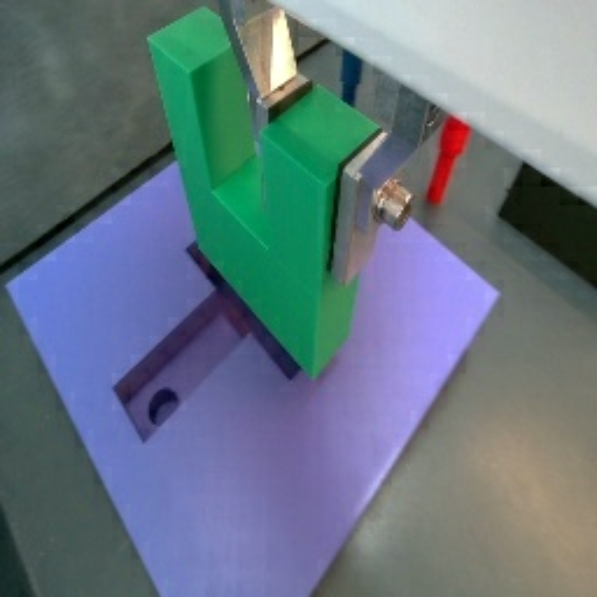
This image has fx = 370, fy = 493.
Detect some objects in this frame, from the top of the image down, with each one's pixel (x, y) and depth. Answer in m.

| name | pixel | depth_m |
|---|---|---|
| red plastic peg | [453, 136] | 0.299 |
| purple square board | [260, 479] | 0.185 |

